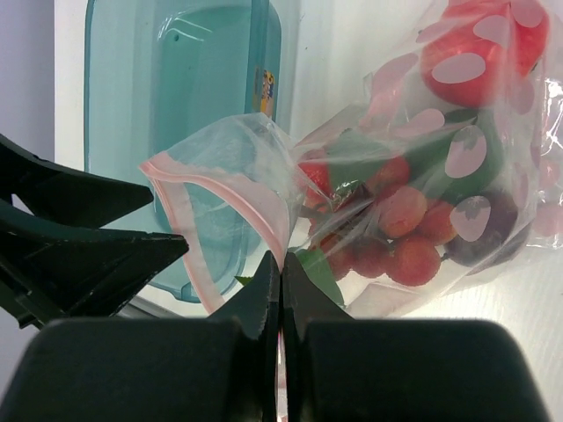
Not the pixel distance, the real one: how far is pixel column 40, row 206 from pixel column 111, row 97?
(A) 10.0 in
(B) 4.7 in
A

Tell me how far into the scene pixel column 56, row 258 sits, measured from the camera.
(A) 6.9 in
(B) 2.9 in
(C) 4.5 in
A

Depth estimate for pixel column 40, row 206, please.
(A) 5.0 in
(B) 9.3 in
B

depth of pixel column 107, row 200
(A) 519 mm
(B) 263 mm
B

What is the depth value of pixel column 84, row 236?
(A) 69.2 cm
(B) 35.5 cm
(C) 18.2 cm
C

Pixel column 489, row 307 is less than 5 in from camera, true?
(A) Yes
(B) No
B

